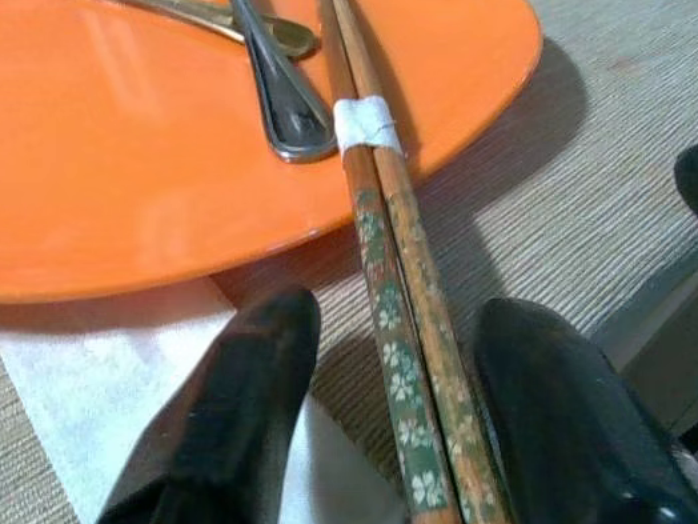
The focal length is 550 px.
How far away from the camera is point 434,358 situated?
9.0 centimetres

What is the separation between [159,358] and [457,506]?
2.83 inches

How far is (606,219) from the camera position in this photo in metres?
0.145

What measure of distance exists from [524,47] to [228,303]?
0.117m

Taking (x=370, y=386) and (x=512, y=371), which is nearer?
(x=512, y=371)

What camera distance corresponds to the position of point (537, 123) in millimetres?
172

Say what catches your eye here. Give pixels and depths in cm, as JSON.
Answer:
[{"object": "white napkin", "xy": [87, 391], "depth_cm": 11.2}, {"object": "chopsticks", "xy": [400, 391], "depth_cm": 8.6}]

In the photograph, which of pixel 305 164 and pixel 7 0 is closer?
pixel 305 164

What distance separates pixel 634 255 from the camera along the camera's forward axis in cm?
13.7

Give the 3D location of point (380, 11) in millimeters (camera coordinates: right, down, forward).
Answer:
(12, -93, 201)

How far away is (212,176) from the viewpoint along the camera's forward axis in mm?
145

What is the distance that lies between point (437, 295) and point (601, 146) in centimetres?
9.9

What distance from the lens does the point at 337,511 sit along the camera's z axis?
98 millimetres

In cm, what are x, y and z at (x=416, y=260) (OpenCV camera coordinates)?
(1.3, 0.0, 10.5)

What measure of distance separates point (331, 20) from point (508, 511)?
161 millimetres

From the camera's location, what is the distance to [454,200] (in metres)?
0.149

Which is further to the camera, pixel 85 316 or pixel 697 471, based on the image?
pixel 85 316

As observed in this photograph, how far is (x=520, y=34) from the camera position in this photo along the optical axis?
0.170 meters
